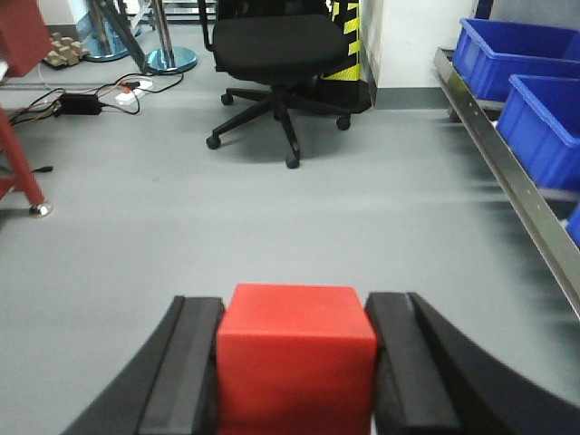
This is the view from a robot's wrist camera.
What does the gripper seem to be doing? It seems to be holding a red block-shaped object above the floor.
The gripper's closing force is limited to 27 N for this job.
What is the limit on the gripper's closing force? 27 N
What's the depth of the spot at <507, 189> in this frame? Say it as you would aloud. One hundred twenty-five centimetres
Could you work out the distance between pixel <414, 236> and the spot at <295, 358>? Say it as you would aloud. One hundred forty-six centimetres
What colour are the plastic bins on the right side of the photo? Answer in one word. Blue
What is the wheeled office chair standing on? The grey floor
